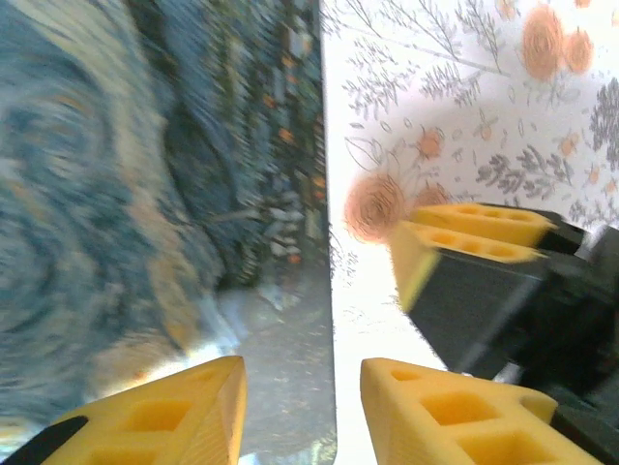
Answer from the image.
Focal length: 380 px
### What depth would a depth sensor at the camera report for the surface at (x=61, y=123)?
142 millimetres

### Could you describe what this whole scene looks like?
The view looks down on two patterned surfaces that meet along a nearly vertical line: a swirling blue, painting-like print on the left and a white floral print with orange blooms and grey leaves on the right. Two yellow gripper fingers reach in from the bottom edge. Another yellow and black gripper-like device comes in from the right, over the floral side.

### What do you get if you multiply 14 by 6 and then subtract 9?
75

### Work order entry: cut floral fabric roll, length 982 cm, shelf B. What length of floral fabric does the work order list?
982 cm

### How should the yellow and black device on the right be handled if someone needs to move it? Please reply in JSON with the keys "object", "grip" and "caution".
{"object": "yellow and black gripper-like device", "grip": "hold it by the black body rather than the yellow tips", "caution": "check first whether it is attached to something or powered, and move it slowly"}

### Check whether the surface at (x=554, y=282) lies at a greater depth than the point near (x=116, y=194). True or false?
False

